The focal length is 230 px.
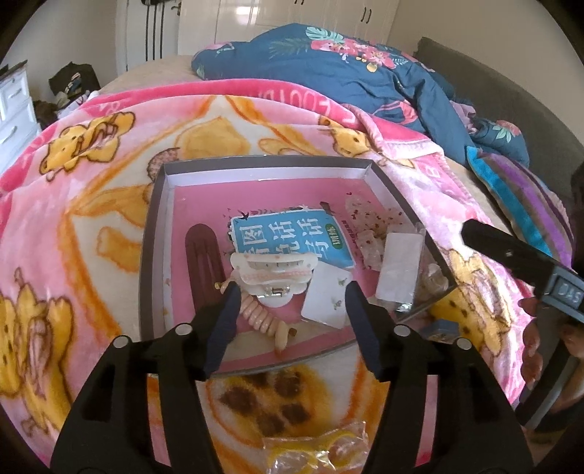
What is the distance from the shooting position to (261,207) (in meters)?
0.263

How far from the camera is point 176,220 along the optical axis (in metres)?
0.227

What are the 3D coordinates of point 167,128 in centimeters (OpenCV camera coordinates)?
(-23.1, -19.4, 33.9)

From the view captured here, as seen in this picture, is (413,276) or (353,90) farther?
(353,90)

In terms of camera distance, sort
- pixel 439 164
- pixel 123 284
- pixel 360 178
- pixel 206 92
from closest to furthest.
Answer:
pixel 123 284 < pixel 360 178 < pixel 206 92 < pixel 439 164

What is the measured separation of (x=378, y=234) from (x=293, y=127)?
26.5 cm

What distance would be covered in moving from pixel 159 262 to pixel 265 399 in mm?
150

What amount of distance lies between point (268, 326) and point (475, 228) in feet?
0.548

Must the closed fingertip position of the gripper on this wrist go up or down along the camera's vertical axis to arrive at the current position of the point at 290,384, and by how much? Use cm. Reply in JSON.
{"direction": "down", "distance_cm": 8.6}

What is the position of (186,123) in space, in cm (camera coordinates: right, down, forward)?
(-20.0, -20.7, 35.8)

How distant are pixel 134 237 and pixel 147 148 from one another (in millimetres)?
182

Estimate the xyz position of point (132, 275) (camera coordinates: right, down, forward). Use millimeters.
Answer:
(-154, 42, 174)

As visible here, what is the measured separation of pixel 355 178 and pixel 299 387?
0.301 m

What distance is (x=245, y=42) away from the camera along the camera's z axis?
0.488m

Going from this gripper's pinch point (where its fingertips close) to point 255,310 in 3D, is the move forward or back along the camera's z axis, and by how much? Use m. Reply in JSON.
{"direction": "forward", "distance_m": 0.041}

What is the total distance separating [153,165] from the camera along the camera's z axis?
0.271m

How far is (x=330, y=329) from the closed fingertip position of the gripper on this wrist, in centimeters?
8.2

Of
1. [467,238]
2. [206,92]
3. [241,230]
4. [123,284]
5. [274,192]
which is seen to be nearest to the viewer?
[467,238]

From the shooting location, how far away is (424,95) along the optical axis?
0.455 metres

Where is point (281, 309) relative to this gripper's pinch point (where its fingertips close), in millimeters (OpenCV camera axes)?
(-9, 33, 59)

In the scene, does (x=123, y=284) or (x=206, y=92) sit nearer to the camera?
(x=123, y=284)

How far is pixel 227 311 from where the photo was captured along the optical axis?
9.2 cm

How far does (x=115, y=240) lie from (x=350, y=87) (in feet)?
1.740

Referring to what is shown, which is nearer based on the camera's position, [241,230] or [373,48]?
[241,230]

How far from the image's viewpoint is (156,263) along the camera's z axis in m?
0.176

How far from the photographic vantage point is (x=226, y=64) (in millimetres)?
485

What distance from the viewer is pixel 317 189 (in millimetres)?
305
